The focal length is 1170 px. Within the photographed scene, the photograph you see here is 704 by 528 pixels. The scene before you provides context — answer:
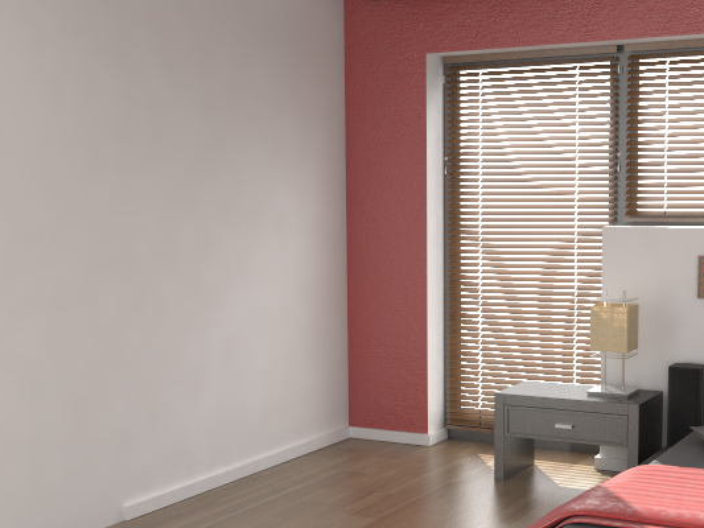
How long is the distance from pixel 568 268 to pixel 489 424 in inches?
38.4

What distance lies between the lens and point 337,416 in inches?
255

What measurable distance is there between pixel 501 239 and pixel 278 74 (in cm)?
146

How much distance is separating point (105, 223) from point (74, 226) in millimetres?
176

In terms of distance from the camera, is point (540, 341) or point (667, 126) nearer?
point (667, 126)

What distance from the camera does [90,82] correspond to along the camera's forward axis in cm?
475

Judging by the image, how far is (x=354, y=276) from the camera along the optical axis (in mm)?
6516

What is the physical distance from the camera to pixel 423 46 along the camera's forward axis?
622 cm

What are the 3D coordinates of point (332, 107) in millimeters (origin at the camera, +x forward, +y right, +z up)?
(6366, -106, 842)

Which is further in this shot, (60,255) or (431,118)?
(431,118)

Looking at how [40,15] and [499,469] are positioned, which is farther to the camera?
[499,469]

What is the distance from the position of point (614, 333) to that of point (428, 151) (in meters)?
1.51

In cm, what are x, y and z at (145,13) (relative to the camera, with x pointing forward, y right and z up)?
(504, -87, 106)

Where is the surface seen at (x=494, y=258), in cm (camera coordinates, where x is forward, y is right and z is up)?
(629, 77, 3)

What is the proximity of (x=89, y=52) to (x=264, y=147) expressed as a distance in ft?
4.18

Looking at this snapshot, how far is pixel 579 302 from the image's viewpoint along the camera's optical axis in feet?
19.8

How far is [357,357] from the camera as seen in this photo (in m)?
6.54

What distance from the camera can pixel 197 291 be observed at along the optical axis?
5374 millimetres

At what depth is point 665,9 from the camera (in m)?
5.57

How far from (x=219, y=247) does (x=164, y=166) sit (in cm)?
54

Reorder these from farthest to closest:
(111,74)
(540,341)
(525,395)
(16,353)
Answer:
(540,341) > (525,395) > (111,74) > (16,353)

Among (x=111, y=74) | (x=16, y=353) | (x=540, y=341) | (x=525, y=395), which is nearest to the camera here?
(x=16, y=353)
